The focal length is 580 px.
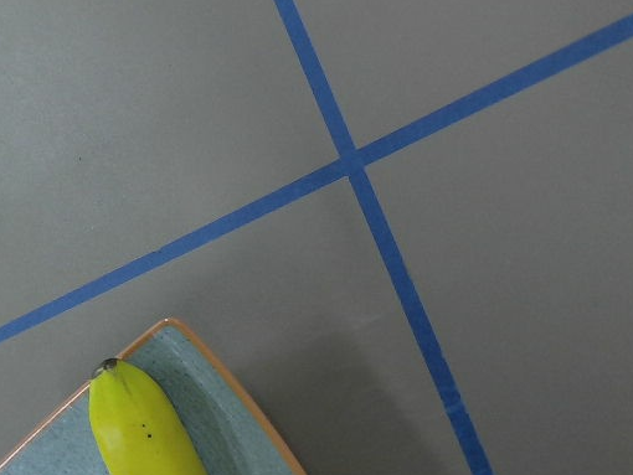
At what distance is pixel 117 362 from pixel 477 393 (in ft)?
0.587

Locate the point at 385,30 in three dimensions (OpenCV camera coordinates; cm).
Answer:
(3.6, -11.0, 30.7)

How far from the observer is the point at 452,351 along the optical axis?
0.978 ft

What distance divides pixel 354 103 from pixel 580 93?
0.361 ft

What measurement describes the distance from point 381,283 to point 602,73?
14.6 centimetres

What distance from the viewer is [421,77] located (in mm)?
301

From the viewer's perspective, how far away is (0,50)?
395mm

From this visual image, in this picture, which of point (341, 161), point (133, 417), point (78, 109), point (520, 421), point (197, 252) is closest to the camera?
point (133, 417)

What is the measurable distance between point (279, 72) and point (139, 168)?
0.108 meters

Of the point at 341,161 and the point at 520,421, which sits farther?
the point at 341,161

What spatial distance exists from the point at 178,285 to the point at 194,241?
0.030 m

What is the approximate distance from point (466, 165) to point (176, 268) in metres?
0.179

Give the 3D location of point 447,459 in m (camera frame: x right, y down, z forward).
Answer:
(0.067, 0.114, 0.299)

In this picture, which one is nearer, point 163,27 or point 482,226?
point 482,226

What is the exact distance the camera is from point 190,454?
10.94 inches

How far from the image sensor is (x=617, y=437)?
0.274 m

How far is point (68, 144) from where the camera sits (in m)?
0.376

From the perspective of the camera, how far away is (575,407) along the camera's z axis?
280mm

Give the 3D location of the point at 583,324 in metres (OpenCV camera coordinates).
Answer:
(0.126, 0.041, 0.278)

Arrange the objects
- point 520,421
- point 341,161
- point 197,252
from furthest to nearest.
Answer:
point 197,252, point 341,161, point 520,421

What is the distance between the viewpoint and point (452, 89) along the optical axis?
29.7cm

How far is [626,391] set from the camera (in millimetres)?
273

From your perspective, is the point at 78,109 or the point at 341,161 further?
the point at 78,109
